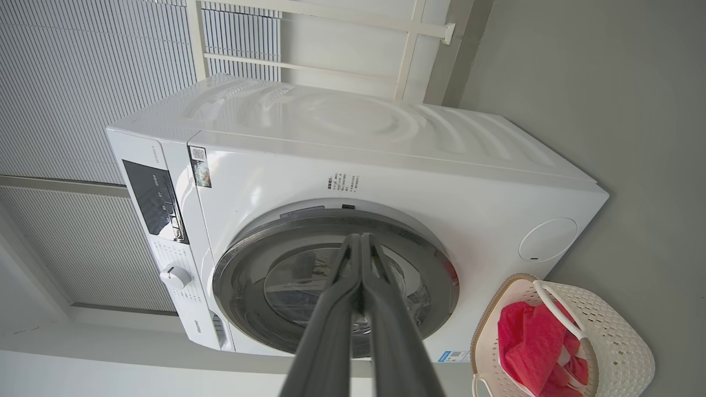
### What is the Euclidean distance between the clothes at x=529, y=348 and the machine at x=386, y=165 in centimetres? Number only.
37.7

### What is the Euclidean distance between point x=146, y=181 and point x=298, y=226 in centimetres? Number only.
27.3

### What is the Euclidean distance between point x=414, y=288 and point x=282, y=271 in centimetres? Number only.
26.1

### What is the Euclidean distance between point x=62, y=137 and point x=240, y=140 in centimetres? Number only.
153.3

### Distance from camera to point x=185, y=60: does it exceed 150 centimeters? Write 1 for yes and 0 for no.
0

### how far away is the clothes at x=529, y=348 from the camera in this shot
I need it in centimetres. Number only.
43.2

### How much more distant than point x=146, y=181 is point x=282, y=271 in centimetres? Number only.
9.6

